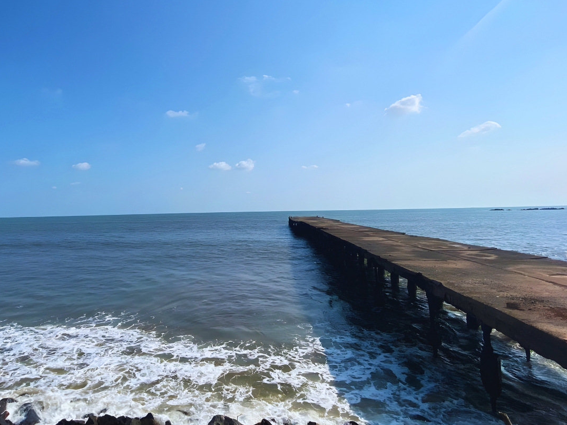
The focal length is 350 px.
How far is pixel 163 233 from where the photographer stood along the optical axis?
57.7 meters

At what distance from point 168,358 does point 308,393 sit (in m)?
3.64

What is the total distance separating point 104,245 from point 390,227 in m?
46.7

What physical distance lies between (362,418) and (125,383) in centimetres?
494

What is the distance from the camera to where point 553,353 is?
584 centimetres

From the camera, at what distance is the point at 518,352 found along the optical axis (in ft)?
33.9

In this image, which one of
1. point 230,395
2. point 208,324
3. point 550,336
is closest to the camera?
point 550,336

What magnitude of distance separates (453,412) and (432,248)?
1086 cm

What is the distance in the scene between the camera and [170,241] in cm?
4255

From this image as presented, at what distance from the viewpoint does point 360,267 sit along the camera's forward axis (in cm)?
1824

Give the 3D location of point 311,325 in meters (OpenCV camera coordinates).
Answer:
(0.82, 3.80, 11.84)

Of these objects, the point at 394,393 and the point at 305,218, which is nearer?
the point at 394,393

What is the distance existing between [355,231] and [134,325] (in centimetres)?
2090

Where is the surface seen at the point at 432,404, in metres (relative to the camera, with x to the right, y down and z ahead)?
(2.85, 3.80, 7.35)

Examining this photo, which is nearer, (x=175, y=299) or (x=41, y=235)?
(x=175, y=299)

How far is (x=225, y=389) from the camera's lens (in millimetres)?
7241

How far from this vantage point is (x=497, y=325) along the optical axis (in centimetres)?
713

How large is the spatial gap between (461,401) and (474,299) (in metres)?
2.03

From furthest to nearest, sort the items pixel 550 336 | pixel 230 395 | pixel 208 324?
pixel 208 324, pixel 230 395, pixel 550 336

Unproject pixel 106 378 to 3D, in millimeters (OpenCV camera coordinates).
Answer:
(-4043, 3812, 7338)

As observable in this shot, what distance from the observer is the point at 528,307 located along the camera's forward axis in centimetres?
742

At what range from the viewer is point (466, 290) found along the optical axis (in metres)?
8.75

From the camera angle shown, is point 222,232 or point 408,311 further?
point 222,232
